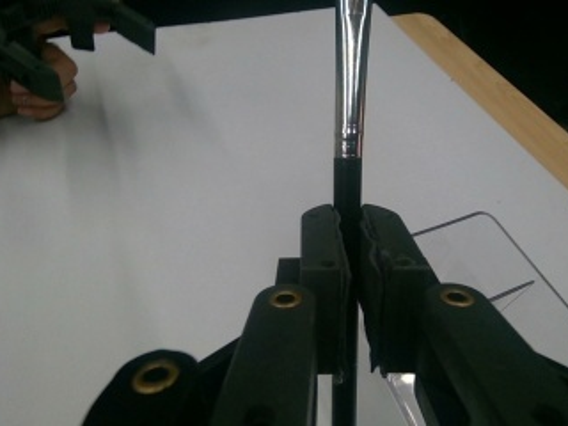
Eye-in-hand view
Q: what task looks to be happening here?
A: The gripper is holding a brush by its handle above a white surface, likely to pick it up or move it.
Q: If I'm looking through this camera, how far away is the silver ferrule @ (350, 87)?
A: 8.5 cm.
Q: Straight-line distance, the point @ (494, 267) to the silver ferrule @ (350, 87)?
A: 19.6 cm.
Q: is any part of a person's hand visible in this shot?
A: Yes, part of a hand
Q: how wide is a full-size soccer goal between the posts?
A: It's 7.32 meters wide, or 8 yards.
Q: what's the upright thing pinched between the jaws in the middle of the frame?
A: A brush with a black handle
